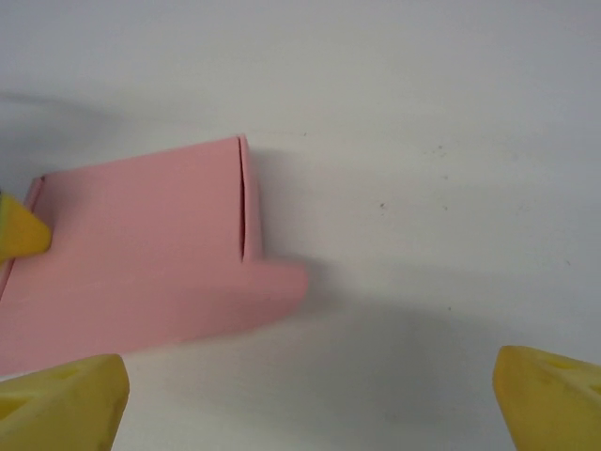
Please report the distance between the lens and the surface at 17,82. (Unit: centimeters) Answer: ~38.9 centimeters.
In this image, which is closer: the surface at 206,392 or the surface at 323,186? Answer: The surface at 206,392.
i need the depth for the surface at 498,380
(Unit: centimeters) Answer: ~9.3 centimeters.
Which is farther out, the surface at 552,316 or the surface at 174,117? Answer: The surface at 174,117.
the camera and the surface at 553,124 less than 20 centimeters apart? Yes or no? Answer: No.
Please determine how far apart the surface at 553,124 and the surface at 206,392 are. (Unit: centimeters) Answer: ~31.4 centimeters.
